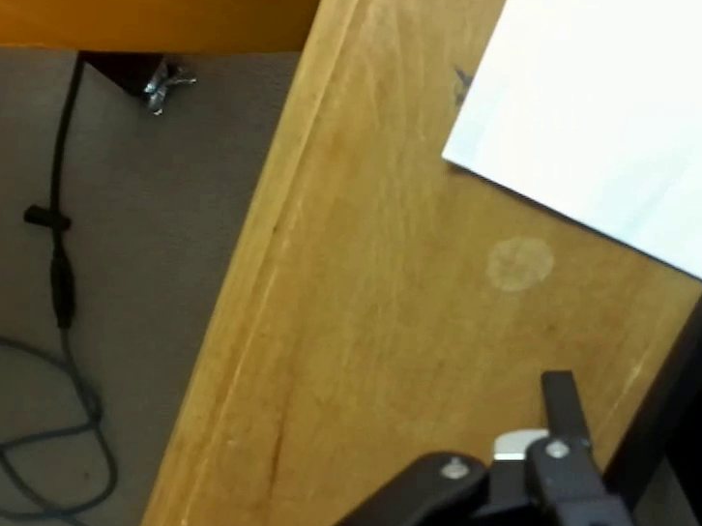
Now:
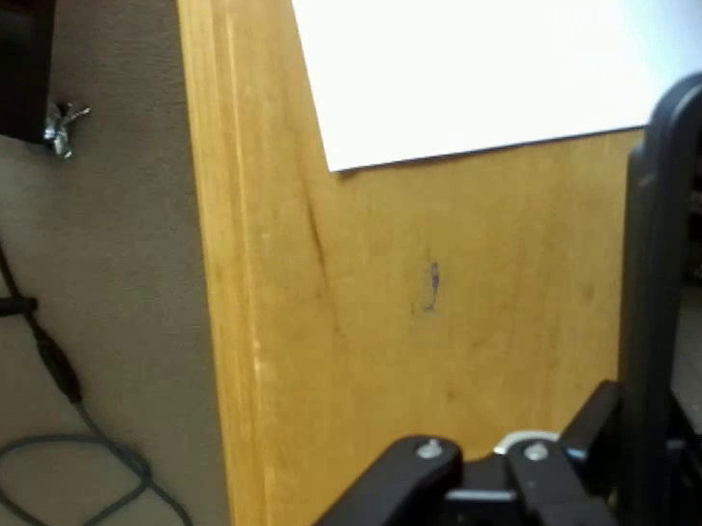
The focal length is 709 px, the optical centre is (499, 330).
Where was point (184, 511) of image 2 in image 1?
[114, 465]
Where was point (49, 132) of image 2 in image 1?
[150, 87]
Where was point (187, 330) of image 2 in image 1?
[192, 304]
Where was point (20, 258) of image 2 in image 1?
[74, 180]
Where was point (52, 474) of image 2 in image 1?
[11, 380]
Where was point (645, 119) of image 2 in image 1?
hidden
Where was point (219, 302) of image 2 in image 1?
[168, 469]
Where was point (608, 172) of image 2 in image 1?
hidden
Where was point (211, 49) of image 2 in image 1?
[249, 282]
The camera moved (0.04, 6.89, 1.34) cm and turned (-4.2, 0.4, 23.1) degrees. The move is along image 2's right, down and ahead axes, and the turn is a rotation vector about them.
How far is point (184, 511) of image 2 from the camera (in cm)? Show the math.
Match in image 1: (114, 465)
Lens distortion: small
Corrected for the turn = (114, 465) rotated by (4.2, -0.4, -23.1) degrees = (187, 552)
Parallax in y = 552 - 511 = 41 px
Pixels from centre = 552 - 330 = 222 px
Depth = (focal length * move down - pixels from centre * move ahead) / parallax = (709 * 6.89 - 222 * 1.34) / 41 = (4885.01 - 297.48) / 41 = 4587.53 / 41 = 111.9 cm
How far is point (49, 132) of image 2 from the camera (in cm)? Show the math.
Match in image 1: (150, 87)
Lens distortion: small
Corrected for the turn = (150, 87) rotated by (4.2, -0.4, -23.1) degrees = (57, 191)
Parallax in y = 191 - 132 = 59 px
Pixels from centre = 191 - 330 = -139 px
Depth = (focal length * move down - pixels from centre * move ahead) / parallax = (709 * 6.89 - (-139) * 1.34) / 59 = (4885.01 - (-186.26)) / 59 = 5071.27 / 59 = 86.0 cm
